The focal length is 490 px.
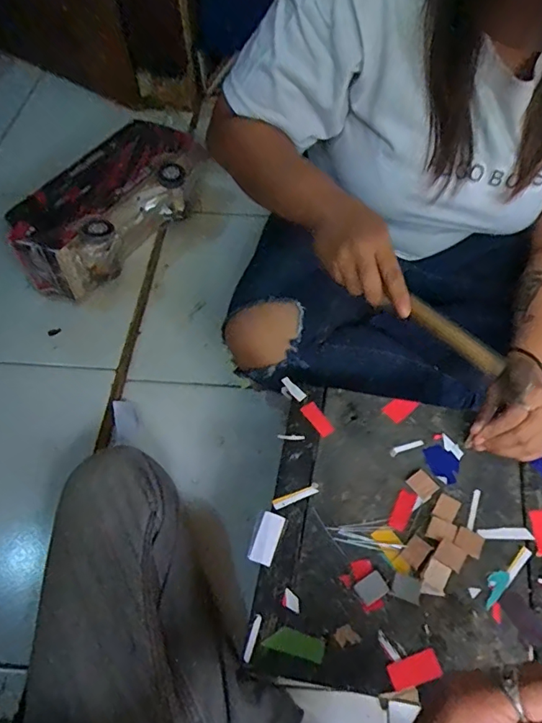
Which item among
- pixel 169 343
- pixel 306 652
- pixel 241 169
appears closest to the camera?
pixel 306 652

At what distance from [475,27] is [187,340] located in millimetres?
571

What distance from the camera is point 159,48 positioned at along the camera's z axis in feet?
3.19

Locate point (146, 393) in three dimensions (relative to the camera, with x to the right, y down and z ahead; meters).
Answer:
(-0.189, 0.050, 0.756)

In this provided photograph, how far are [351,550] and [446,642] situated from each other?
0.11 m

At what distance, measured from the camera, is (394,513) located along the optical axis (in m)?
0.45

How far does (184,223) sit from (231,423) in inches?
16.12

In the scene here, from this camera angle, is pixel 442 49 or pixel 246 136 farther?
pixel 246 136

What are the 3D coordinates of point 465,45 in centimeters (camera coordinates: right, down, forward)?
(18.8, -30.5, 48.7)

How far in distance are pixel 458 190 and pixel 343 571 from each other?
435mm

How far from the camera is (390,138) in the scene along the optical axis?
538 millimetres

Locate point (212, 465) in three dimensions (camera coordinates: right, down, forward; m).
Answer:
(-0.082, 0.148, 0.692)

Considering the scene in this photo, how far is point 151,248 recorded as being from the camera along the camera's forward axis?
88.8 cm

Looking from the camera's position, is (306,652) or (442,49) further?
(442,49)

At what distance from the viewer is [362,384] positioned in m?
0.62

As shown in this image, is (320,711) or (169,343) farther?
(169,343)

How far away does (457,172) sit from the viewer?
56.0cm

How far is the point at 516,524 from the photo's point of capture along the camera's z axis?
17.64 inches

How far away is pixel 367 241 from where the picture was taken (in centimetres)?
46.1

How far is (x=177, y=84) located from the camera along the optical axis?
3.591 feet

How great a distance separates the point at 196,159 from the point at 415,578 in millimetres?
767

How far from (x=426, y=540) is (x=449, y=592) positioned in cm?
4.6

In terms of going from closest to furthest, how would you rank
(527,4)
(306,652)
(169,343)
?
(306,652)
(527,4)
(169,343)
